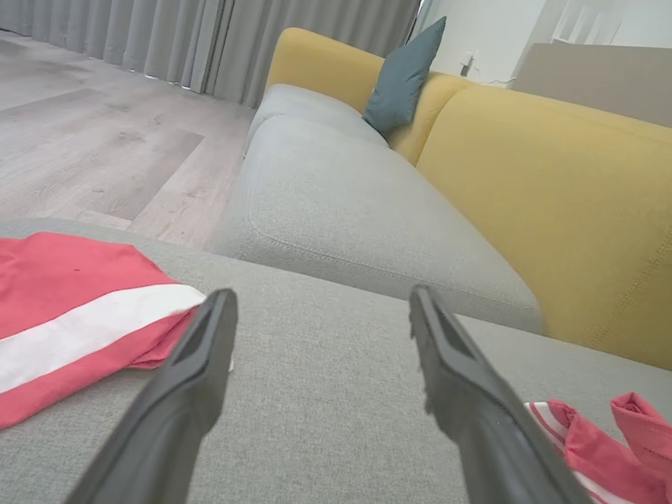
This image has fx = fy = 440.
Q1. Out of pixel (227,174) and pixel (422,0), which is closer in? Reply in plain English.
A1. Checking pixel (227,174) against pixel (422,0), the one with less depth is pixel (227,174).

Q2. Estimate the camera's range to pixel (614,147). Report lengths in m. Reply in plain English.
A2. From the lens, pixel (614,147) is about 0.81 meters away.

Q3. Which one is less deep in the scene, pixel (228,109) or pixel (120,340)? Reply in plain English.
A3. For pixel (228,109) versus pixel (120,340), closer to the camera is pixel (120,340).

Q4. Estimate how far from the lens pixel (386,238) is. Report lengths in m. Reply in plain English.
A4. Measured from the camera, pixel (386,238) is 0.74 meters away.

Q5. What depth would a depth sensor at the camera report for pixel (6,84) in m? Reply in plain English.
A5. Along the camera's viewing axis, pixel (6,84) is 2.02 meters out.

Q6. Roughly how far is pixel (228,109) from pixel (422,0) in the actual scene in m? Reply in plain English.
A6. distance from pixel (228,109) to pixel (422,0) is roughly 1.72 meters

